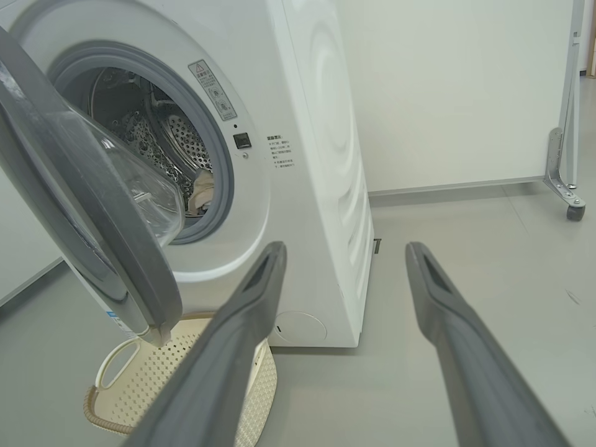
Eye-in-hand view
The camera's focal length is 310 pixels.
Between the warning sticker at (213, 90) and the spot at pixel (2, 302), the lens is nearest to the warning sticker at (213, 90).
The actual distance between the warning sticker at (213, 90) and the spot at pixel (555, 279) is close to 0.793 m.
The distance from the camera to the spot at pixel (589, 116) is 1.541 m.
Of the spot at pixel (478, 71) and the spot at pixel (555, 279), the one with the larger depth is the spot at pixel (478, 71).
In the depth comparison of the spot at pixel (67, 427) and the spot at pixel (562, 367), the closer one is the spot at pixel (562, 367).
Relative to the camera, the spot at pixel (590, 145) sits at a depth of 1.212 m.
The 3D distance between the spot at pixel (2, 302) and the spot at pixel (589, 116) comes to 2.870 m.
